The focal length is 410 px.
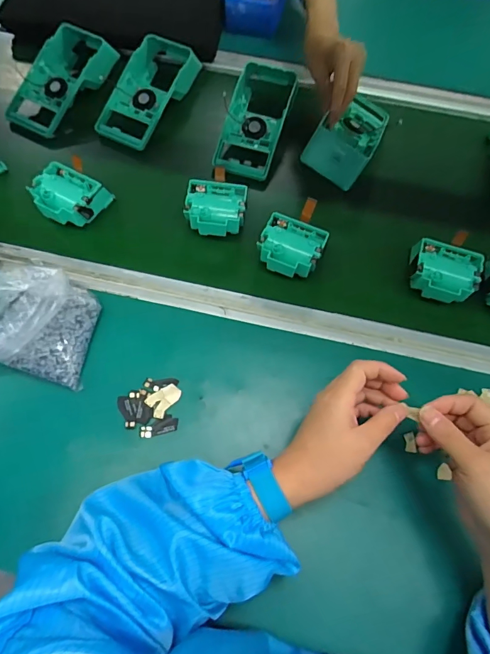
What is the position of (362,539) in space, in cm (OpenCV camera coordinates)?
(11.7, 21.2, 39.5)

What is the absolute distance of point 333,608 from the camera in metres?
0.374

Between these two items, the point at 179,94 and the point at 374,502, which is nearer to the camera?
the point at 374,502

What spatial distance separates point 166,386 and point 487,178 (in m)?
0.557

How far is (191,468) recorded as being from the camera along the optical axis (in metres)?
0.358

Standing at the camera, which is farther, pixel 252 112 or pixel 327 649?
pixel 252 112

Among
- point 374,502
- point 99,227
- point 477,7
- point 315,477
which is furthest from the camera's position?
point 477,7

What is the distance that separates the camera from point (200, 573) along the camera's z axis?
0.305m

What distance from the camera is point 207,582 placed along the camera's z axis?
30.8cm

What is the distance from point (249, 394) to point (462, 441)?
20.7cm

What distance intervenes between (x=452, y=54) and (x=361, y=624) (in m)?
1.403

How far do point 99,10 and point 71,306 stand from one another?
21.40 inches

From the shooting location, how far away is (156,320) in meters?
0.473

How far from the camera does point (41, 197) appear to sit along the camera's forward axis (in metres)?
0.511

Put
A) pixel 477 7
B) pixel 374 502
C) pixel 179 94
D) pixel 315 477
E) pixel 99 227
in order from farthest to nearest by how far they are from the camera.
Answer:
pixel 477 7 → pixel 179 94 → pixel 99 227 → pixel 374 502 → pixel 315 477

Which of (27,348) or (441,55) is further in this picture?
(441,55)

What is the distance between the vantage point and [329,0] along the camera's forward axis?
1.977 feet

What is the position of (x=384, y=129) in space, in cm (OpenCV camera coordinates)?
(19.8, -27.9, 60.8)

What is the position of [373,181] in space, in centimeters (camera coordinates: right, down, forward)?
(17.4, -19.5, 57.5)

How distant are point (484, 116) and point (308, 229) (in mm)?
379

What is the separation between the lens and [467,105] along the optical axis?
2.221ft

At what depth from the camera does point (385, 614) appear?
370mm

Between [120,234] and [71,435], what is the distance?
0.273 metres
